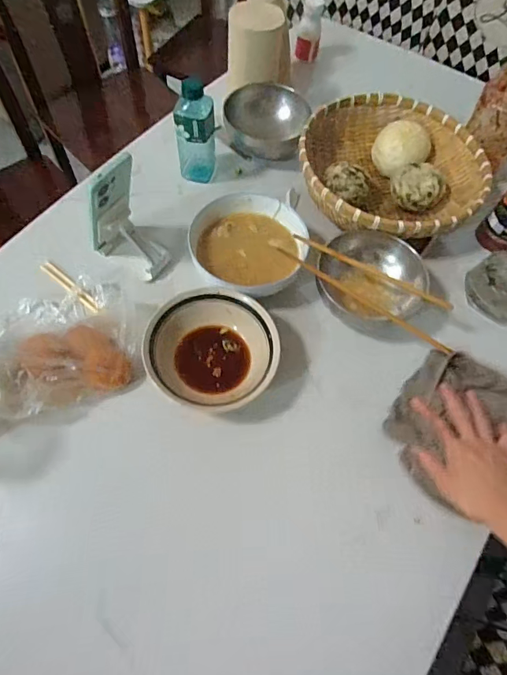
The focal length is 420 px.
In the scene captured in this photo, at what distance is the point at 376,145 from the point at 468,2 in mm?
695

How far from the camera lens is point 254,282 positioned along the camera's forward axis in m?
0.613

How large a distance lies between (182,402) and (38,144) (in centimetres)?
116.7

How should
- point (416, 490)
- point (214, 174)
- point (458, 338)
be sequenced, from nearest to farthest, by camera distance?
point (416, 490)
point (458, 338)
point (214, 174)

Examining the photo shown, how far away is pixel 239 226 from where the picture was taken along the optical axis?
0.651 metres

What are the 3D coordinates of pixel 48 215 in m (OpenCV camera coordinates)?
(-0.328, -0.195, 0.670)

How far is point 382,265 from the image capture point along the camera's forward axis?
0.625 m

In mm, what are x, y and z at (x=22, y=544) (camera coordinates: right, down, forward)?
(-265, 237, 477)

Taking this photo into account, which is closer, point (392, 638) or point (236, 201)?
point (392, 638)

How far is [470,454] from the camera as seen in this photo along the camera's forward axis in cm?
49.9

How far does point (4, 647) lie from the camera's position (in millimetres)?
428

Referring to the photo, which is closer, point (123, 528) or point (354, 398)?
point (123, 528)

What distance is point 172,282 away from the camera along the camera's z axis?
25.26 inches

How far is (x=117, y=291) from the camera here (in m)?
0.594

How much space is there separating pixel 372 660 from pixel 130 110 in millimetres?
1779

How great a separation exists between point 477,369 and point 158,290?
1.550ft

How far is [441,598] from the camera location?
0.471 m

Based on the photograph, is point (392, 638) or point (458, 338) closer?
point (392, 638)

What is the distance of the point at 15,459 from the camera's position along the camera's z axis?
509 mm

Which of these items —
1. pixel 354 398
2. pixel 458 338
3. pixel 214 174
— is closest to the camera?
pixel 354 398

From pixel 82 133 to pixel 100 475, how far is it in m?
1.295

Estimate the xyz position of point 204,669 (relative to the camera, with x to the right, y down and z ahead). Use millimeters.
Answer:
(-53, 359, 451)

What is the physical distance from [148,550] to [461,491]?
369mm
